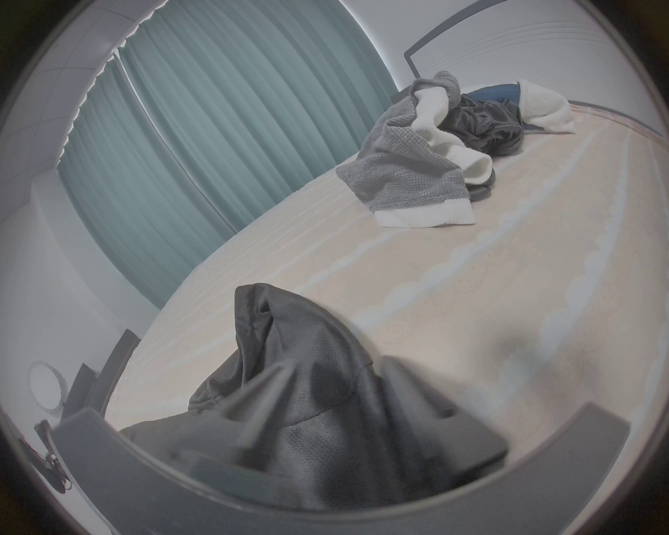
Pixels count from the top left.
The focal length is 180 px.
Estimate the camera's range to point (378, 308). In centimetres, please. ~12.4 centimetres
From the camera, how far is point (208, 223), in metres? ~1.365 metres
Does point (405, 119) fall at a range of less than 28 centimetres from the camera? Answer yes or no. yes
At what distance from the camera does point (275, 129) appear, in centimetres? ~107.7 centimetres
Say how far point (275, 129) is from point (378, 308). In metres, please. ~1.478 metres
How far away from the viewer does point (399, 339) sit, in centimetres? ~9.9 centimetres
